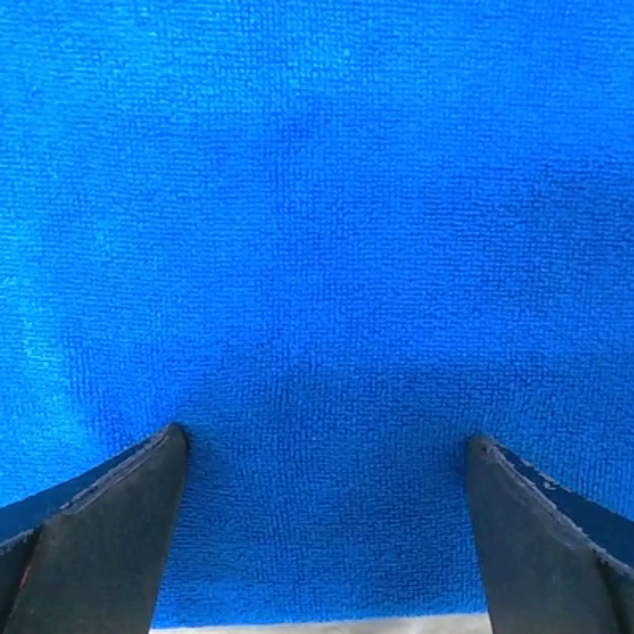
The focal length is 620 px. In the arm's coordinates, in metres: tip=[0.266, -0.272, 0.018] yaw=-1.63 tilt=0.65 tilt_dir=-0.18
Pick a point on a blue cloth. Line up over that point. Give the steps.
Blue cloth: pixel (347, 229)
Where the gripper would land: (322, 446)
Offset right in the picture ≈ 0.005 m
Offset up in the picture ≈ 0.051 m
Picture right, in the arm's axes = (cos(yaw), sin(yaw)) = (cos(-1.63), sin(-1.63)) = (-0.059, -0.998)
Picture up, in the arm's axes = (-sin(yaw), cos(yaw)) = (0.998, -0.059)
Move = offset right · picture right + offset up · picture up = 0.005 · (-0.059, -0.998) + 0.051 · (0.998, -0.059) = (0.051, -0.008) m
New position = tip + move = (0.266, -0.272) + (0.051, -0.008) = (0.317, -0.280) m
Distance to move = √(0.051² + (-0.008)²) = 0.052 m
Lined up before moving (within 0.02 m)? 0.052 ≥ 0.02, so no
